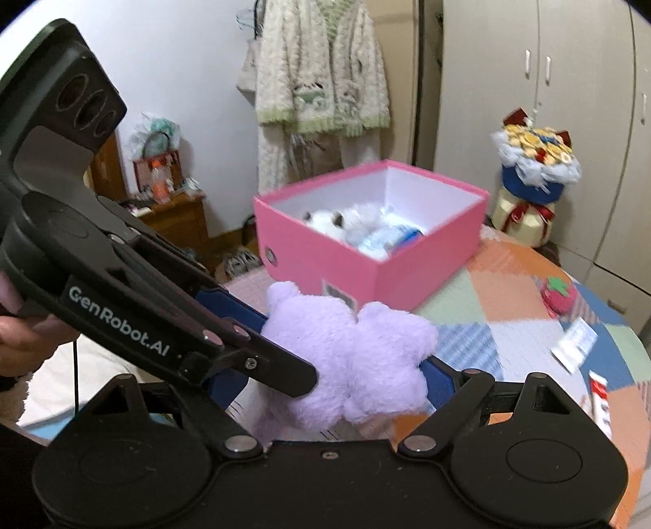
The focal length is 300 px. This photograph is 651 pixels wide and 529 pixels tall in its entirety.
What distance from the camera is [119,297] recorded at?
0.063 m

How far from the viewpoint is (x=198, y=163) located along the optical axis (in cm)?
140.4

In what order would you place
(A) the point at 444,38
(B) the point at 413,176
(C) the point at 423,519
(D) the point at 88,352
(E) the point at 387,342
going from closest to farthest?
(C) the point at 423,519
(E) the point at 387,342
(B) the point at 413,176
(D) the point at 88,352
(A) the point at 444,38

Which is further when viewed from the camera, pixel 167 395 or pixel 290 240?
pixel 290 240

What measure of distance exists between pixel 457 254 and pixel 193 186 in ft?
3.924

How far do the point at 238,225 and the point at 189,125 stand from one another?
704mm

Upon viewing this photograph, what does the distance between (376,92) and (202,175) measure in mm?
989

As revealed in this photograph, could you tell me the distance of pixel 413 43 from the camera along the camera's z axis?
3.001 ft

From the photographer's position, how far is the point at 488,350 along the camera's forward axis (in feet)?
1.033

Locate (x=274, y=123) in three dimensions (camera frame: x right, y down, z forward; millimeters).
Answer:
(-200, -597, 974)

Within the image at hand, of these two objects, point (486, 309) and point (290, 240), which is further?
point (486, 309)

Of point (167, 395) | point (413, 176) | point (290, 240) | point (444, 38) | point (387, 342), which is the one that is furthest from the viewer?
point (444, 38)

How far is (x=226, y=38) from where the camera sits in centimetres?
109.6

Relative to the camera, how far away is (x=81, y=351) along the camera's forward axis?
0.563 m

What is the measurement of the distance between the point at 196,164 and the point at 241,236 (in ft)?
1.832

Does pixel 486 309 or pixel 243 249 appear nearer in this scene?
pixel 486 309

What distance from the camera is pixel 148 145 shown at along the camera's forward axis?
1.091 m

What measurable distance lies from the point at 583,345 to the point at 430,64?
1.291 metres

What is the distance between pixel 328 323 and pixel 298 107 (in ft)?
3.455

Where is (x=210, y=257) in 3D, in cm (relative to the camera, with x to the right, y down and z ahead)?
(-57.2, -14.4, 136.8)

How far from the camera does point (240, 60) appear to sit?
1218mm

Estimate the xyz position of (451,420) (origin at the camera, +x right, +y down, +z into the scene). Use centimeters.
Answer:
(2.9, 3.2, 6.3)

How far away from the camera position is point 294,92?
0.915 meters
